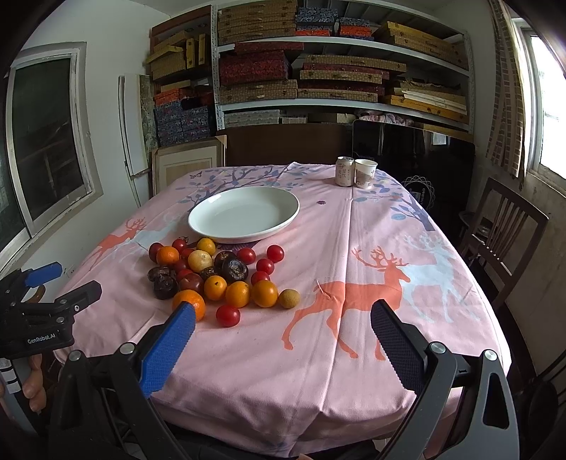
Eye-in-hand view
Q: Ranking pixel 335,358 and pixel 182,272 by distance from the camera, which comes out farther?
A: pixel 182,272
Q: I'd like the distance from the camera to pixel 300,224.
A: approximately 483mm
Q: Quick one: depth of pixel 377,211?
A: approximately 514mm
